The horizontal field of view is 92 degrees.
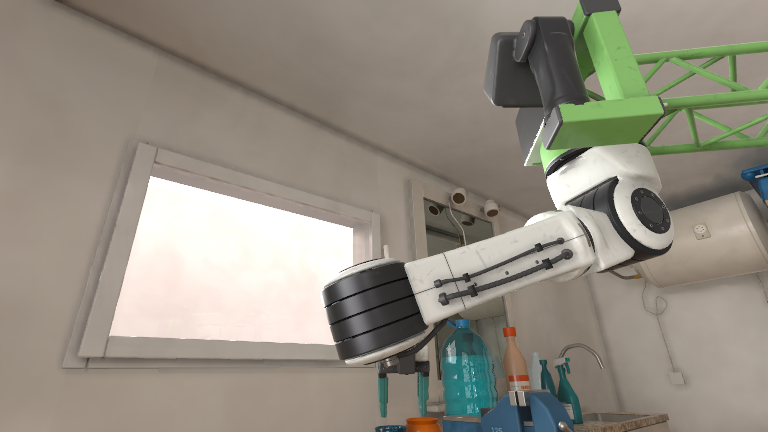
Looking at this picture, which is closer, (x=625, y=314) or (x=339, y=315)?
(x=339, y=315)

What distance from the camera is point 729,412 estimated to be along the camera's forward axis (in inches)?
80.87

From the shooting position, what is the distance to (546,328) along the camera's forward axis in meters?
2.22

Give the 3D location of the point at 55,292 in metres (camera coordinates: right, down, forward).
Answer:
(-0.787, 0.183, 0.893)

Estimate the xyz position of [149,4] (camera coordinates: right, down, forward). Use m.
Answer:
(-0.703, -0.634, 1.118)

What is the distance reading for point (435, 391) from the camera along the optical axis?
1.49m

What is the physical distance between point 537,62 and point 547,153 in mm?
193

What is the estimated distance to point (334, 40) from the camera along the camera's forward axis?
1226 millimetres

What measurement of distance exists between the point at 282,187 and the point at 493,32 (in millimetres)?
882

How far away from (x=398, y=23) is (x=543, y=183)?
133.5cm

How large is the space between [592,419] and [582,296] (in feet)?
2.87

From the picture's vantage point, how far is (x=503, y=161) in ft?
6.21

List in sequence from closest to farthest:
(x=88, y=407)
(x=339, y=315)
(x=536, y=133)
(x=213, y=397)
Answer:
(x=339, y=315)
(x=536, y=133)
(x=88, y=407)
(x=213, y=397)

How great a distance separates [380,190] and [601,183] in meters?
1.24

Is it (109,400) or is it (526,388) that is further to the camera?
(526,388)

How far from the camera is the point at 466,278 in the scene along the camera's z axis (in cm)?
38.7

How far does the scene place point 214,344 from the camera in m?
1.04

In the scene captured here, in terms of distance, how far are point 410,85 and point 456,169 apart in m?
0.67

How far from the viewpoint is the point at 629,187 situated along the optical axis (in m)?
0.49

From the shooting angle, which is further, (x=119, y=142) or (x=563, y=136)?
(x=119, y=142)

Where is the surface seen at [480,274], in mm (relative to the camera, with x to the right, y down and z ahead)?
(102, 62, 394)

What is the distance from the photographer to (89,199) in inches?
39.34

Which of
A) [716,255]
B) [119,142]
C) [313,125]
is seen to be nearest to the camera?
[119,142]
